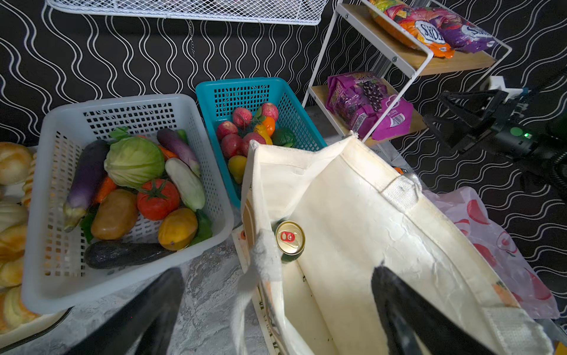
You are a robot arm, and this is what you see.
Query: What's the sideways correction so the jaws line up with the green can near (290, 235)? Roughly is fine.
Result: Right 24 millimeters
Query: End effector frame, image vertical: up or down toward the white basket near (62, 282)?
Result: Down
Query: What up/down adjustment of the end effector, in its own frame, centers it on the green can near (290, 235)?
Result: Down 165 millimeters
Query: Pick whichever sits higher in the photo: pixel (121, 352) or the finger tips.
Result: The finger tips
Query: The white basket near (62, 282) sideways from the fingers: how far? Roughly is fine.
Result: Left 303 millimeters
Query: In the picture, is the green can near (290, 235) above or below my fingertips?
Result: Above
